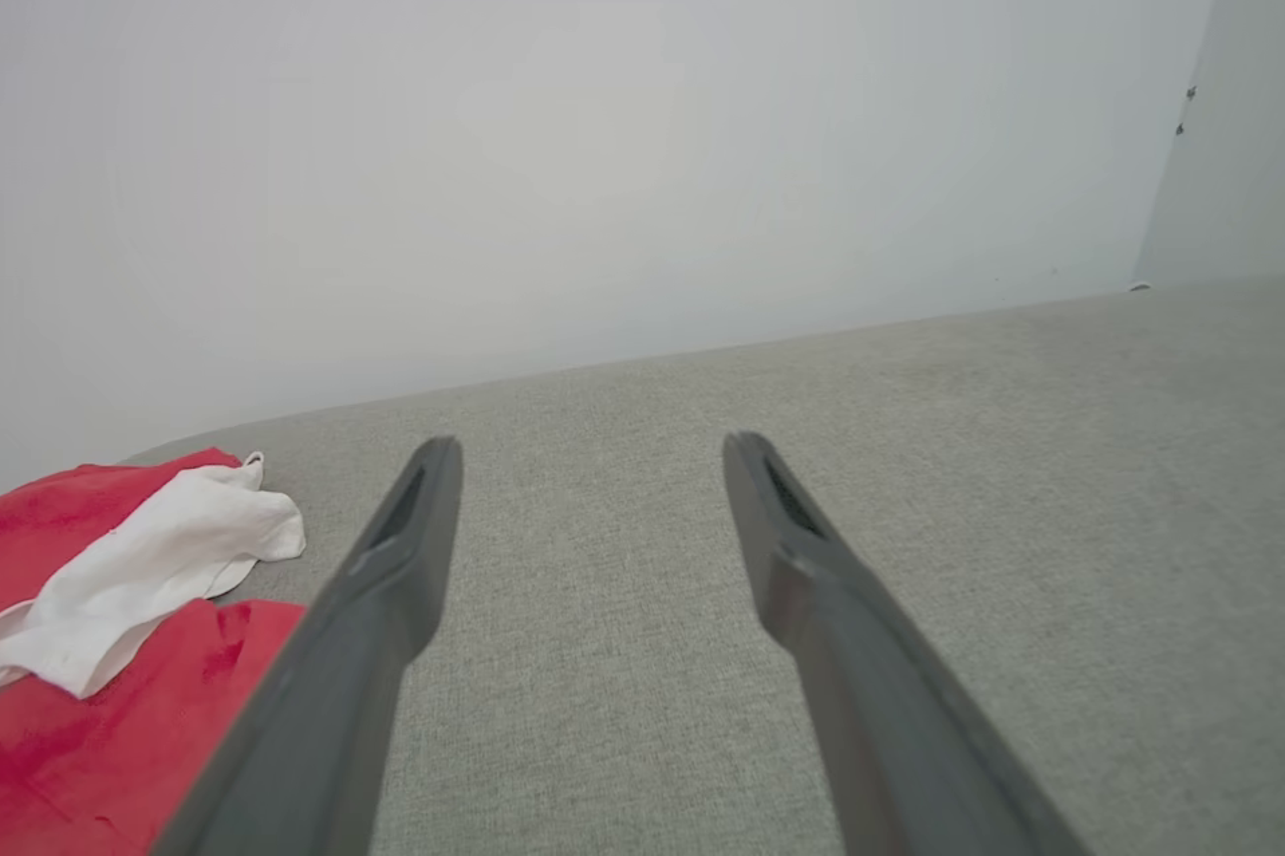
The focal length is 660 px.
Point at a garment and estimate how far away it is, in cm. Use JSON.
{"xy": [10, 642], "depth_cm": 23.9}
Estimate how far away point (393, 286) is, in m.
0.572
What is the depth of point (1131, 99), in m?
0.616
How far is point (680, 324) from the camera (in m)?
0.628
